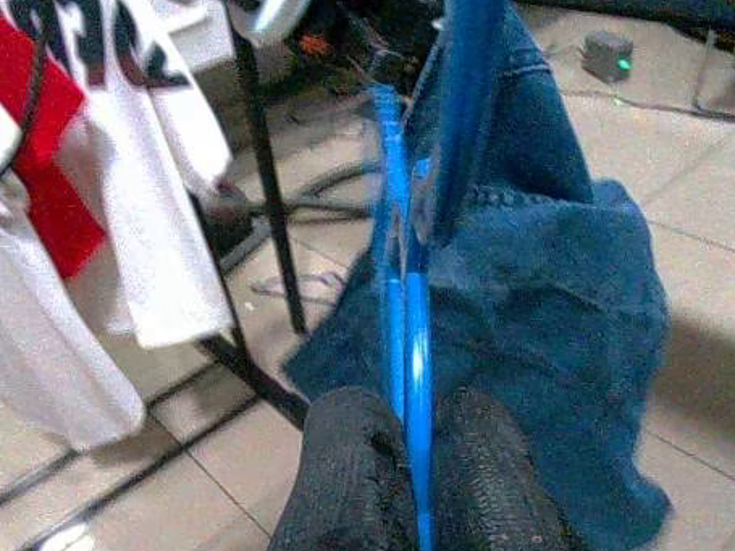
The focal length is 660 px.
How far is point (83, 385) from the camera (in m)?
0.948
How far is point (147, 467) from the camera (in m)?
1.103
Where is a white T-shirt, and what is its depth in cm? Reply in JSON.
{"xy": [147, 141], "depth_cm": 79.9}
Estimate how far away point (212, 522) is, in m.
1.007
